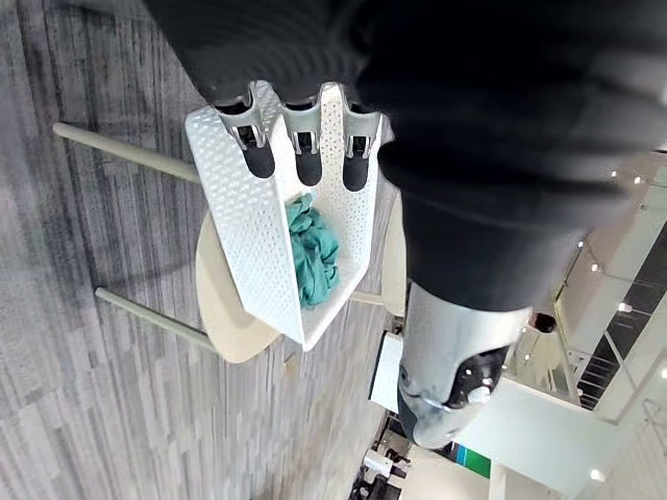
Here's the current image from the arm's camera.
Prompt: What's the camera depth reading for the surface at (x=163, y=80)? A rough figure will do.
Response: roughly 702mm

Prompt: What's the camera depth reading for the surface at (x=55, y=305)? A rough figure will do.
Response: roughly 653mm

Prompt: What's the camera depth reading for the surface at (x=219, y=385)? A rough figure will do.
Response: roughly 1122mm

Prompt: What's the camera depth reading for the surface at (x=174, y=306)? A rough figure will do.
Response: roughly 894mm

